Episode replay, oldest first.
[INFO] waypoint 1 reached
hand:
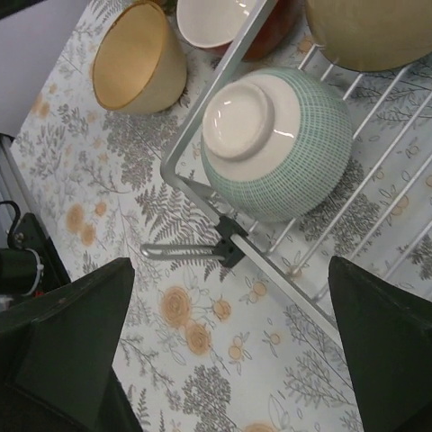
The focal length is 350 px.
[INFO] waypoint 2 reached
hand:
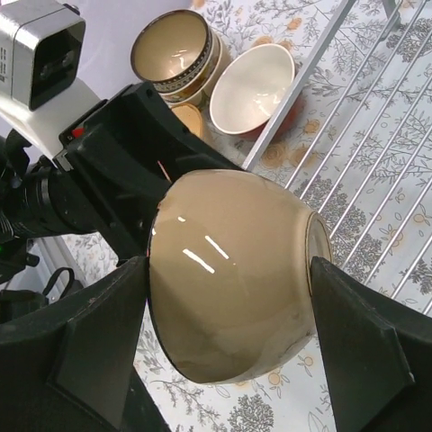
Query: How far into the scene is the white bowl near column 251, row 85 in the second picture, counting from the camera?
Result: Approximately 45.1 centimeters.
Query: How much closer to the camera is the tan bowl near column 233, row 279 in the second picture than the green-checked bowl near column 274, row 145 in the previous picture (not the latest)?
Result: 7.3 centimeters.
